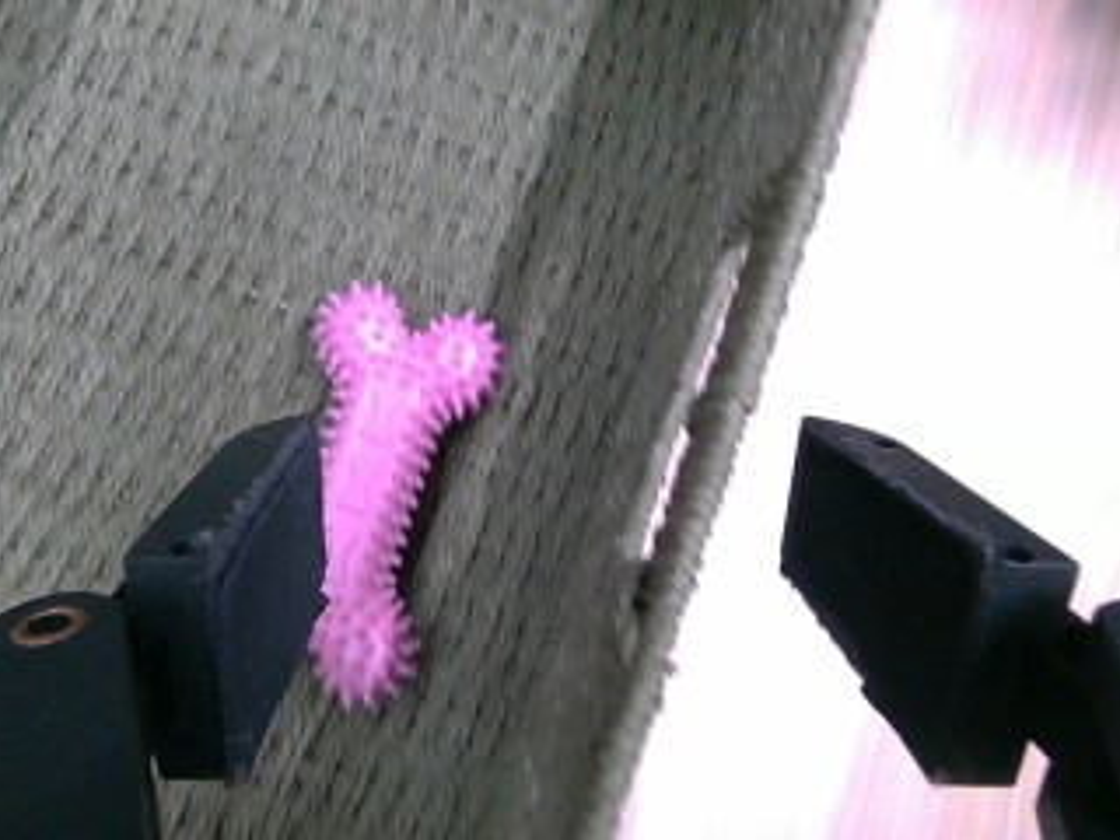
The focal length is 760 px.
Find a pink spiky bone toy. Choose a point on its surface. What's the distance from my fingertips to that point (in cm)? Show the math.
Where the fingertips would meet: pixel (554, 470), depth ≈ 11.4 cm
Pink spiky bone toy: pixel (383, 481), depth ≈ 21.4 cm
Ahead = object depth - fingertip depth = 21.4 - 11.4 = 10.0 cm
Right of the fingertips ≈ -4.0 cm
Down from the fingertips ≈ 1.0 cm
Distance = √(ahead² + right² + down²) = √(10.0² + (-4.0)² + 1.0²) = 10.8 cm
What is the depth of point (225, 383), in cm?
24.3
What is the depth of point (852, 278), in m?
0.27
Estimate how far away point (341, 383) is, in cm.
22.1
